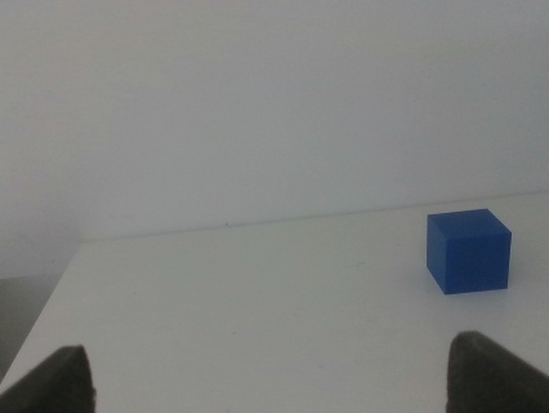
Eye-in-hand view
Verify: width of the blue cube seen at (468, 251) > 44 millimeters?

Yes

